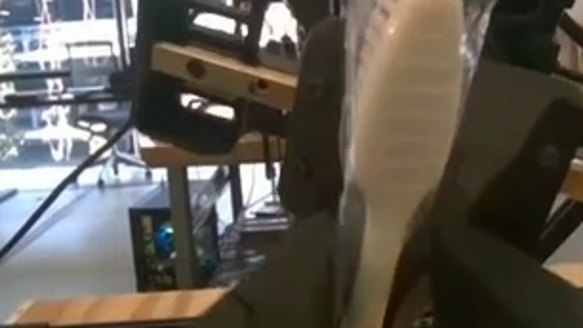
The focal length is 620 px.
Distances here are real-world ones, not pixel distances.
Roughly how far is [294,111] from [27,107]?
14.389 feet

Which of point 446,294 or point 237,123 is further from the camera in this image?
point 237,123

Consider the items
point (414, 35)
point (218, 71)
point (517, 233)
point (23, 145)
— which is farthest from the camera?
point (23, 145)

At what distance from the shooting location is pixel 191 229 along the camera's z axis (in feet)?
6.317

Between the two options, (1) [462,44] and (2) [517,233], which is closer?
(1) [462,44]

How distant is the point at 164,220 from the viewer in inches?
95.20

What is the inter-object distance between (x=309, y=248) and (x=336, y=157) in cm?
7.7

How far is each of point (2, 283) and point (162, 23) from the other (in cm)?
316.1

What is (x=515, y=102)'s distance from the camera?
5.69 inches

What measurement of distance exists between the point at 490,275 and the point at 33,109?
14.831 ft

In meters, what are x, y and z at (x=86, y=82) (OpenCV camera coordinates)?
(-1.358, -0.545, 4.169)

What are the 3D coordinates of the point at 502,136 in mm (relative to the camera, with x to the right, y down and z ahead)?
(50, -7, 144)

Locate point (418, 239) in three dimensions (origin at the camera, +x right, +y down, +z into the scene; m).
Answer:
(0.020, 0.011, 0.095)

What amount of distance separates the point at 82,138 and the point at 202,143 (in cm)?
439.6

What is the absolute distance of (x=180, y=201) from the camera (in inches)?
74.20

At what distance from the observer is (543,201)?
15.1 centimetres

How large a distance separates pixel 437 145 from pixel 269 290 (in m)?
0.030

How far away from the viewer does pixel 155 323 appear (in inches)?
28.19

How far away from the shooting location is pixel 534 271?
7.9cm

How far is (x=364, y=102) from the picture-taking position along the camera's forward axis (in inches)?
3.29

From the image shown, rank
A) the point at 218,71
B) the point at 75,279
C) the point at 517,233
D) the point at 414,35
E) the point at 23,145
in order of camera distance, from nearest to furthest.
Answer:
1. the point at 414,35
2. the point at 517,233
3. the point at 218,71
4. the point at 75,279
5. the point at 23,145

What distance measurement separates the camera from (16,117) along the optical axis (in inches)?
169.91

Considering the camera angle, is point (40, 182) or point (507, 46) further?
point (40, 182)
